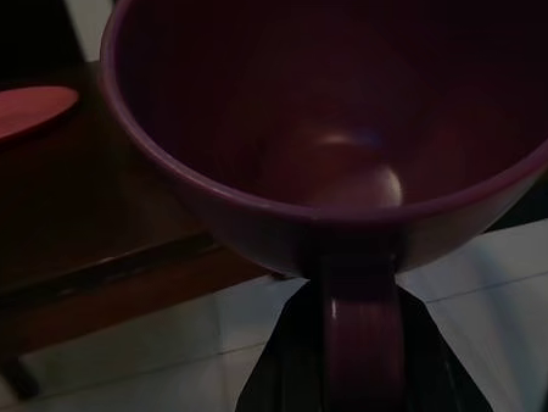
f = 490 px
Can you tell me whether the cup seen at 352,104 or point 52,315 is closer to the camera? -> cup seen at 352,104
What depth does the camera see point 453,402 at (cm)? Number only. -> 7
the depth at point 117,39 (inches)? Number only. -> 3
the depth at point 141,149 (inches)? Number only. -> 3
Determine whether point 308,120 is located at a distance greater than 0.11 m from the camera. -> yes
